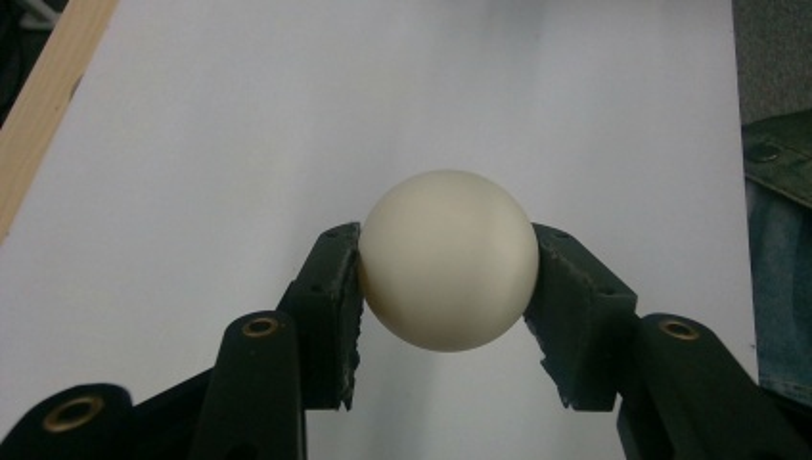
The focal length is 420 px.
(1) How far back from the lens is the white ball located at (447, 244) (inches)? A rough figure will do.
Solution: 3 in
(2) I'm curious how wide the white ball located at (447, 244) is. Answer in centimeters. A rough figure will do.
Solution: 4 cm
